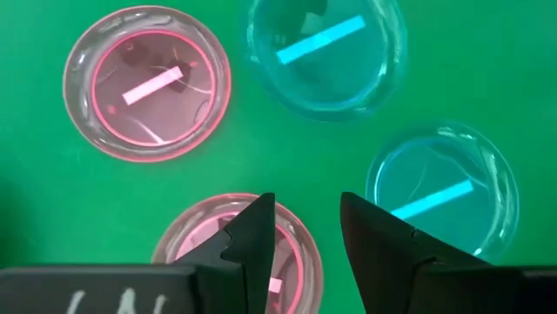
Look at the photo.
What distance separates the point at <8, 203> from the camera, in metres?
approximately 0.261 metres
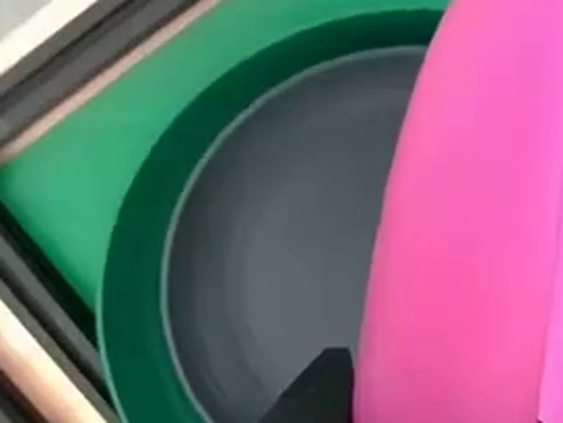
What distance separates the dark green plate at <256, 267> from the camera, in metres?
approximately 0.284 metres
